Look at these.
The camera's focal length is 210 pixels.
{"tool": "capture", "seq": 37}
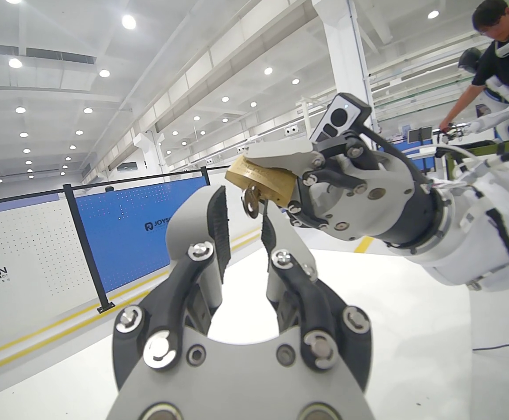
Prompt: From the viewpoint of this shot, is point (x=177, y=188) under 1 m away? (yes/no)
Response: No

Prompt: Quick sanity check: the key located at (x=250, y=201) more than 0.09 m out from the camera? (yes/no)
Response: Yes

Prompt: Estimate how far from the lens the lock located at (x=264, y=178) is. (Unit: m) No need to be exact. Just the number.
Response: 0.14

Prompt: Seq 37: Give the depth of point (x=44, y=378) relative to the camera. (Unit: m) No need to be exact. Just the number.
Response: 0.34

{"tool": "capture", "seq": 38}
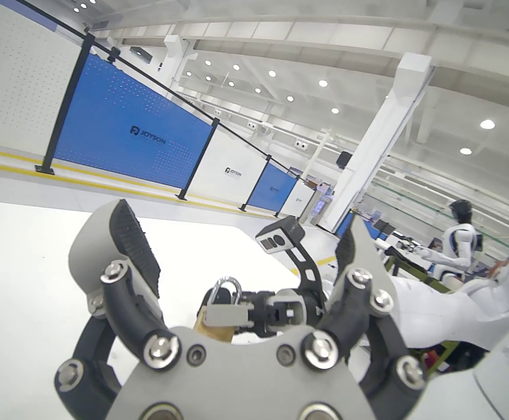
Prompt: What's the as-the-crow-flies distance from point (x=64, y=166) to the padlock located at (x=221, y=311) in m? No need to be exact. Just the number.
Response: 2.30

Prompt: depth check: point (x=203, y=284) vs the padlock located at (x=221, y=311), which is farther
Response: point (x=203, y=284)

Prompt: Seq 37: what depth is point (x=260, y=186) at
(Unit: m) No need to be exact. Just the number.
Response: 0.14

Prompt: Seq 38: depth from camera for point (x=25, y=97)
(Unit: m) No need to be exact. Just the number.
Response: 1.33

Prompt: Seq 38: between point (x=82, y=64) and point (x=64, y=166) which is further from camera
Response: point (x=64, y=166)

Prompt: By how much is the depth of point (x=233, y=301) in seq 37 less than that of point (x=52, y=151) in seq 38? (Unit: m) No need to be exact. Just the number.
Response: 1.10

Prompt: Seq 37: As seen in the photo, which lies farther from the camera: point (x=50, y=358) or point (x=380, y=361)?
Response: point (x=50, y=358)

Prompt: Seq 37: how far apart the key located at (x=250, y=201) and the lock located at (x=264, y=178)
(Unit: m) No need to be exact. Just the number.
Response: 0.02

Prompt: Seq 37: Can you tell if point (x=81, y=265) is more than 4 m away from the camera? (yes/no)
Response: No

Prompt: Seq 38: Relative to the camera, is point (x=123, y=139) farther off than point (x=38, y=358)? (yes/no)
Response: Yes

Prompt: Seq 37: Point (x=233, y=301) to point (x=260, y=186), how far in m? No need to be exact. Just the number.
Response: 0.45

